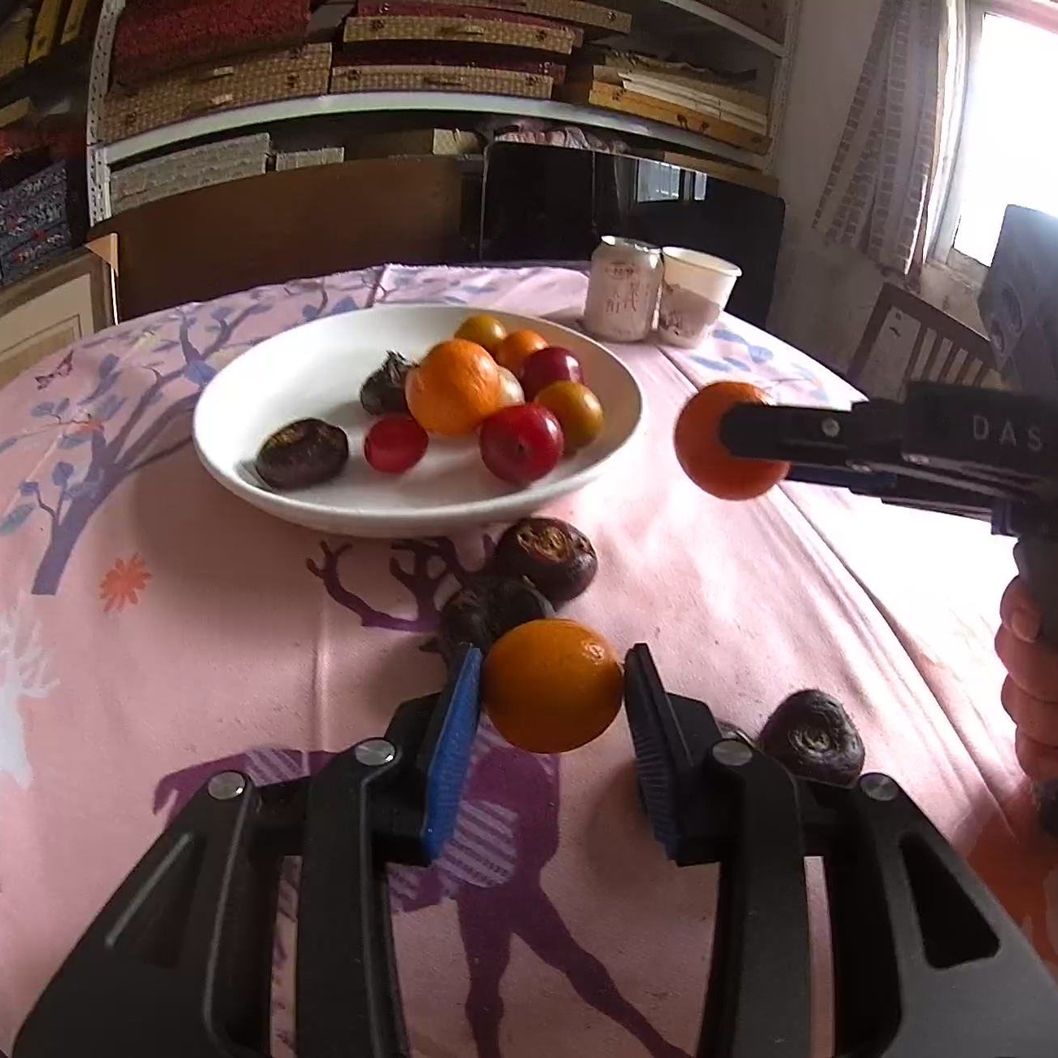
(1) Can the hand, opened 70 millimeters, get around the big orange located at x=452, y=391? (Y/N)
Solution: Y
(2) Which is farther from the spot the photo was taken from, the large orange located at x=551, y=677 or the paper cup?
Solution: the paper cup
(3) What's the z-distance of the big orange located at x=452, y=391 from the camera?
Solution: 209 millimeters
